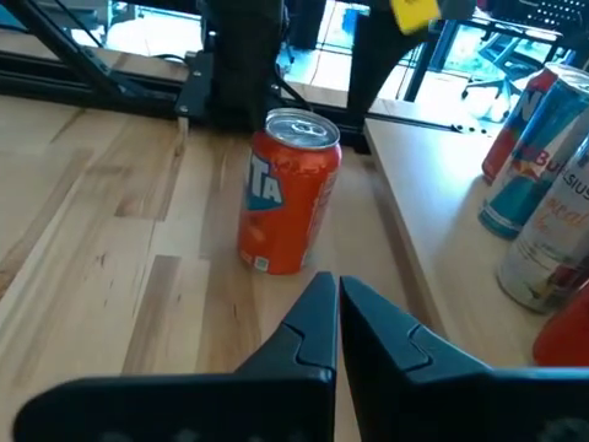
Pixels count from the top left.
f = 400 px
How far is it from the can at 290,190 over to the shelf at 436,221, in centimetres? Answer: ~15.7 cm
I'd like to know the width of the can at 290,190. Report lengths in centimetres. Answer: ~5.8 cm
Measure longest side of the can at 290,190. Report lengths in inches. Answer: ~5.2 in
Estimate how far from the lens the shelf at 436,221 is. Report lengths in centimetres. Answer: ~35.9 cm
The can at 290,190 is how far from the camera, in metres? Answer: ~0.269 m
